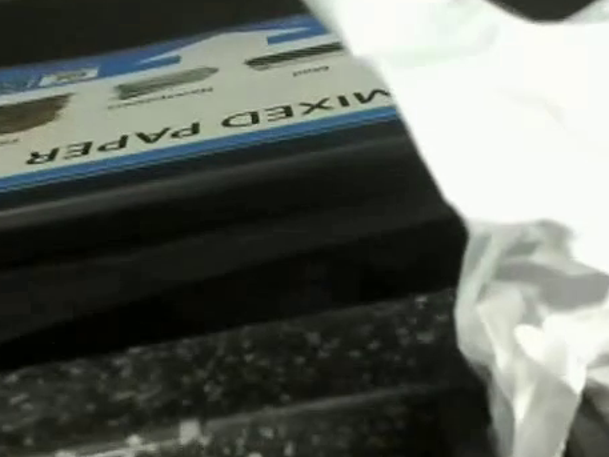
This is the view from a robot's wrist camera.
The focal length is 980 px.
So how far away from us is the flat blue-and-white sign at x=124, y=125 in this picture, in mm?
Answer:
409
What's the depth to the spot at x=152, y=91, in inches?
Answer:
17.9
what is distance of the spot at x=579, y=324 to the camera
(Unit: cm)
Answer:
14.3
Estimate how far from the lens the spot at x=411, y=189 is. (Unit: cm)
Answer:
34.7
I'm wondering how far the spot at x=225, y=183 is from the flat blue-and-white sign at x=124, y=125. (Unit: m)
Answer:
0.089
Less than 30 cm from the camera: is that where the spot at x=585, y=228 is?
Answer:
yes
